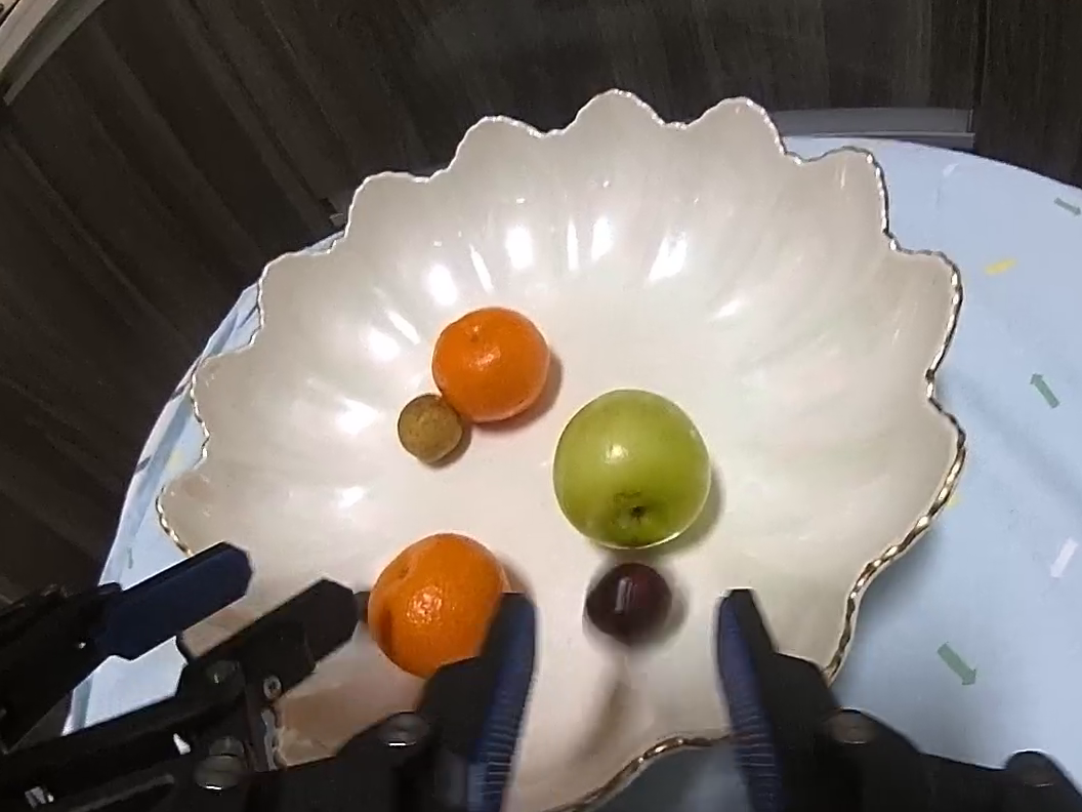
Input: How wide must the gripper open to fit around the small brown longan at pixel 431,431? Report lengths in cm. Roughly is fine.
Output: It measures about 3 cm.
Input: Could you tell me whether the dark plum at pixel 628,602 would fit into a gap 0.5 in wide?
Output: Nope.
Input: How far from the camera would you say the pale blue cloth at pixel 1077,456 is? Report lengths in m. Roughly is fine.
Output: Somewhere near 0.19 m.
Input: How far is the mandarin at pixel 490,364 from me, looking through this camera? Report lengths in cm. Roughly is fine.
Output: It's 23 cm away.
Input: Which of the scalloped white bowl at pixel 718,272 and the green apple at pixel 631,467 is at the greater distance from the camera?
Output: The scalloped white bowl is further.
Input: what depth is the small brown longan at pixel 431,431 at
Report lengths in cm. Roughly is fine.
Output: It's roughly 23 cm from the lens.
